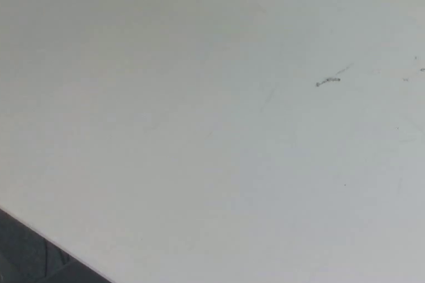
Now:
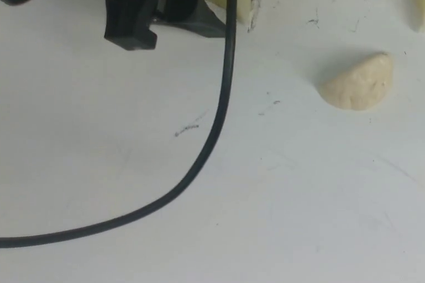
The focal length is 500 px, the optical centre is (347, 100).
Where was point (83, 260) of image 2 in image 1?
[216, 190]
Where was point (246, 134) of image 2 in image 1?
[386, 99]
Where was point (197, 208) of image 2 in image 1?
[326, 165]
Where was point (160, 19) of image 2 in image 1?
moved
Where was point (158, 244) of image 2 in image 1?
[285, 191]
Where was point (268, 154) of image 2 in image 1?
[405, 125]
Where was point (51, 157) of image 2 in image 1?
[197, 83]
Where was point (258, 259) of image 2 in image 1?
[378, 231]
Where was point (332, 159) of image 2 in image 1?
out of view
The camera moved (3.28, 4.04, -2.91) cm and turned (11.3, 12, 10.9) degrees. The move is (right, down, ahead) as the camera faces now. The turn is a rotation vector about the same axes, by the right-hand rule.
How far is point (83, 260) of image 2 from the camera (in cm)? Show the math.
Match in image 1: (216, 190)
Lens distortion: small
With the camera's turn undone = (216, 190) rotated by (-11.3, -12, -10.9) degrees = (116, 347)
Shift in y = 347 − 260 = 87 px
Pixels from centre = 347 − 100 = 247 px
Depth = (focal length × move down − pixels from centre × move ahead) / shift = (500 × 4.04 − 247 × (-2.91)) / 87 = (2020 − (-718.77)) / 87 = 2738.77 / 87 = 31.5 cm
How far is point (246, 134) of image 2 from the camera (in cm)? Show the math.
Match in image 1: (386, 99)
Lens distortion: small
With the camera's turn undone = (386, 99) rotated by (-11.3, -12, -10.9) degrees = (290, 201)
Shift in y = 201 − 134 = 67 px
Pixels from centre = 201 − 100 = 101 px
Depth = (focal length × move down − pixels from centre × move ahead) / shift = (500 × 4.04 − 101 × (-2.91)) / 67 = (2020 − (-293.91)) / 67 = 2313.91 / 67 = 34.5 cm
